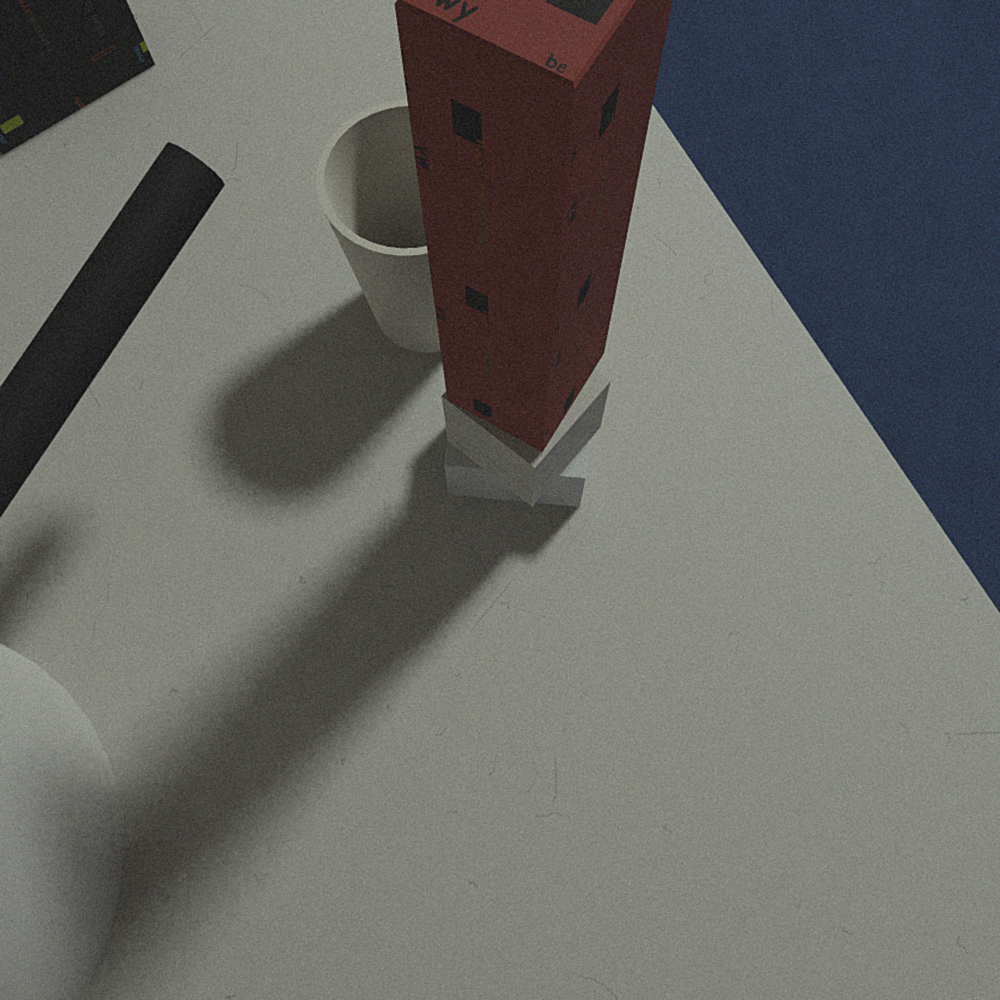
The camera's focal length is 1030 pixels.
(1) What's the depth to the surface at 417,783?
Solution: 40.8 cm
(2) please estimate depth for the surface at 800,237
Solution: 78.9 cm
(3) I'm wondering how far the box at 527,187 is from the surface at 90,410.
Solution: 30.0 cm
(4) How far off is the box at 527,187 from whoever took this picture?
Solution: 22.8 cm
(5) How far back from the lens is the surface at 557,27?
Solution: 19.5 cm
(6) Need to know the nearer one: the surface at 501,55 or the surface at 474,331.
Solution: the surface at 501,55
